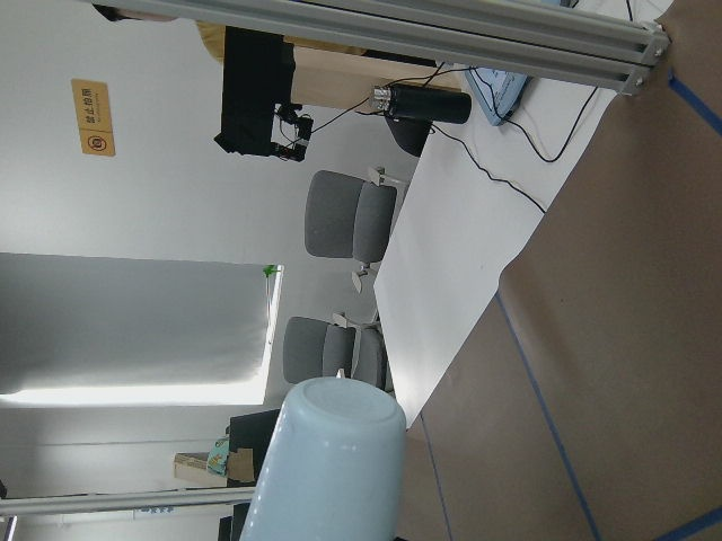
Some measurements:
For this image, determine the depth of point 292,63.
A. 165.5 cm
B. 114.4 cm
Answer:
B. 114.4 cm
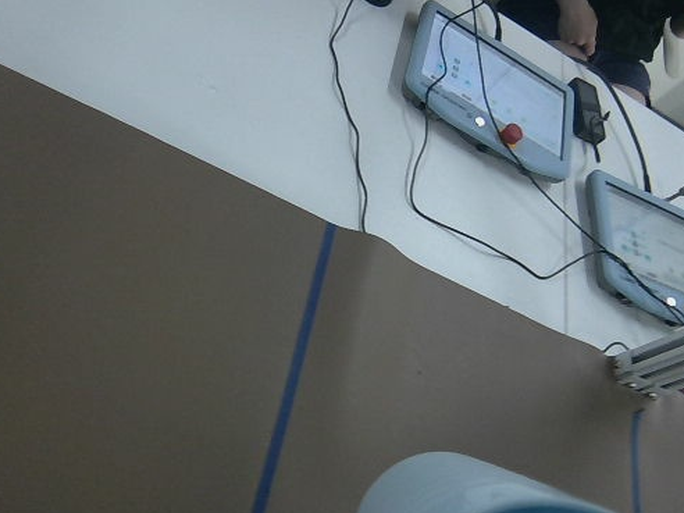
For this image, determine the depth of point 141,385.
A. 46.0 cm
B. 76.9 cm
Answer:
A. 46.0 cm
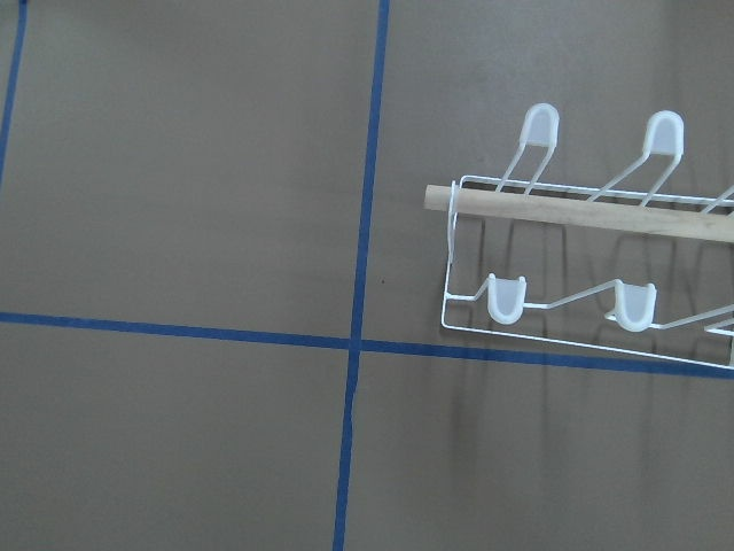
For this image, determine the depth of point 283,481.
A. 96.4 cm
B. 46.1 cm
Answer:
B. 46.1 cm
